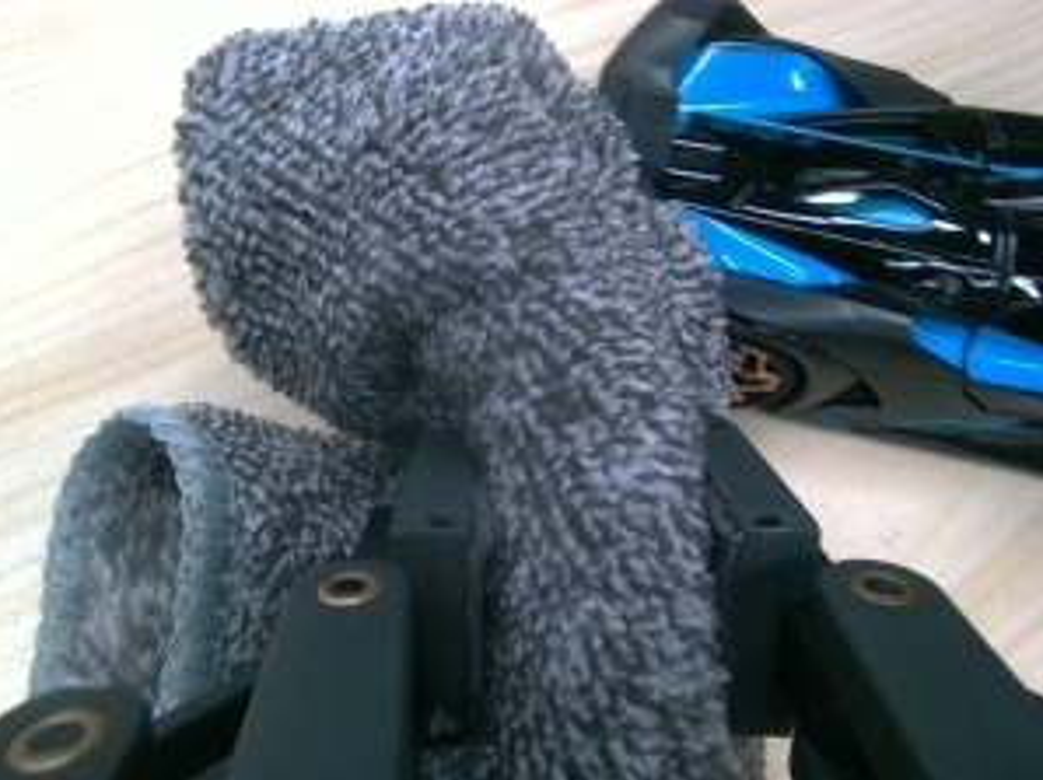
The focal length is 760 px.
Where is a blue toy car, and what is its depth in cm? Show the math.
Location: (981, 288)
Endpoints: (890, 435), (965, 108)
Apparent size = √((965 - 890)² + (435 - 108)²) = 335 px
Physical size ≈ 5.4 cm
Depth = focal length × physical size / apparent size = 760 × 5.4 / 335 = 12.3 cm
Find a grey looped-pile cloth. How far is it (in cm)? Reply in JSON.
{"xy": [453, 281], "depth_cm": 7.6}
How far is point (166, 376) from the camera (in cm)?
13.4
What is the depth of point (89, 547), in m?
0.088
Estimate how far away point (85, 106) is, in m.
0.161
